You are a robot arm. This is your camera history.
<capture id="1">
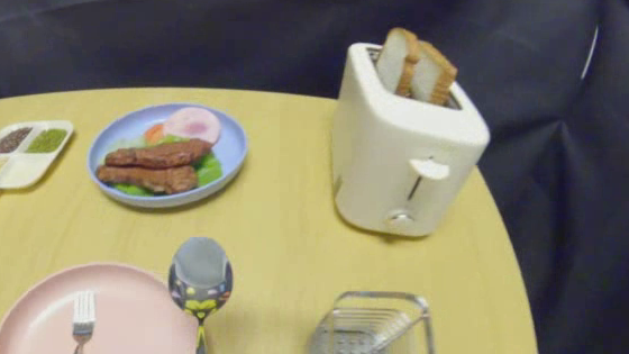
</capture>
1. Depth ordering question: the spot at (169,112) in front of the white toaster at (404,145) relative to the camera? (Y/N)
N
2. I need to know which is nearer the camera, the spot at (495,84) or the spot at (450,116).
the spot at (450,116)
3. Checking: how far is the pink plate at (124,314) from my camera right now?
26.9 cm
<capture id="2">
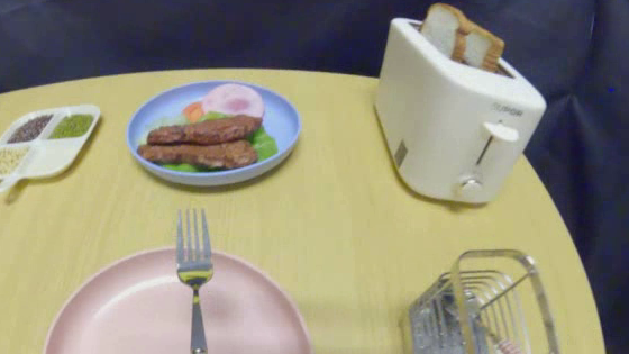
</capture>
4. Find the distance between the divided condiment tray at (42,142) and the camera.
37.2 cm
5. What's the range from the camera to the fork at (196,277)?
18.0 cm
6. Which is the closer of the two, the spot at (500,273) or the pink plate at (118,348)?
the pink plate at (118,348)
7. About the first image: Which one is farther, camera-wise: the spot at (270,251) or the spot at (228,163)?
the spot at (228,163)
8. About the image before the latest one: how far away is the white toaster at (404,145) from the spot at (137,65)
57.0 cm
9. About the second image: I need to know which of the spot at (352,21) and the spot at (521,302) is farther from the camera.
the spot at (352,21)
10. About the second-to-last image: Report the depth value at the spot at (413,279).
37.8 cm
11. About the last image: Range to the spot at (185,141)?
37.7 cm
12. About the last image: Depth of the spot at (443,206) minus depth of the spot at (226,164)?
5.4 cm
